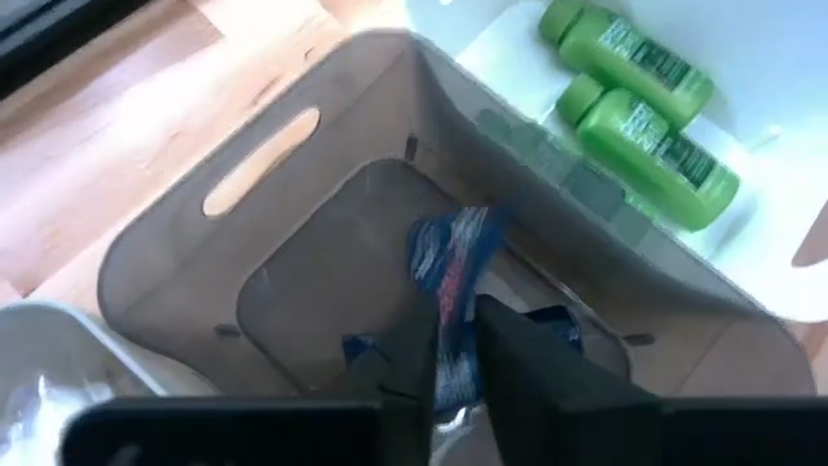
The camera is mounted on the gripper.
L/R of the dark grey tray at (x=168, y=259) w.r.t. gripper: Left.
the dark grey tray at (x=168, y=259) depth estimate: 147 millimeters.
